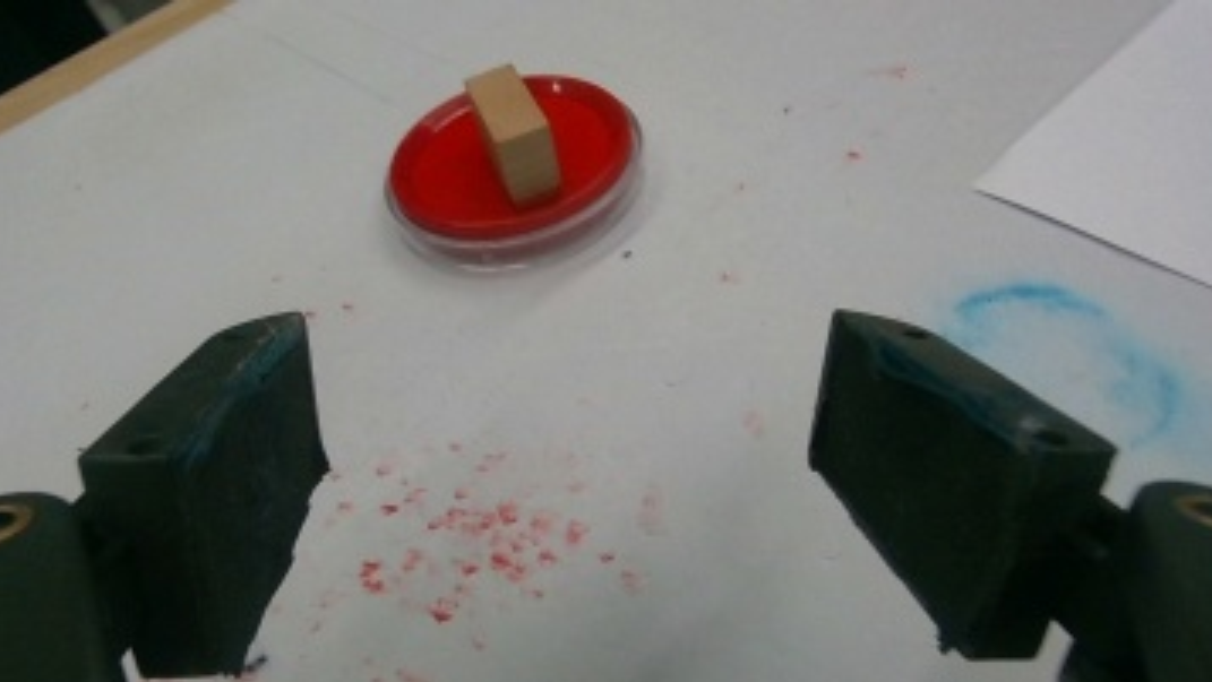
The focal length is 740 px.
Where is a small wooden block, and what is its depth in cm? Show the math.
Position in the image: (507, 110)
Opposite edges: (493, 69), (542, 200)
Size in the image = sqrt((542 - 493)^2 + (200 - 69)^2) = 140 px
Real size ≈ 3.8 cm
Depth = focal length * real size / size in the image = 740 * 3.8 / 140 = 20.1 cm
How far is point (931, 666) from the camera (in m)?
0.131
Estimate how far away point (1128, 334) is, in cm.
16.1
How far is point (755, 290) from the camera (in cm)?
18.9
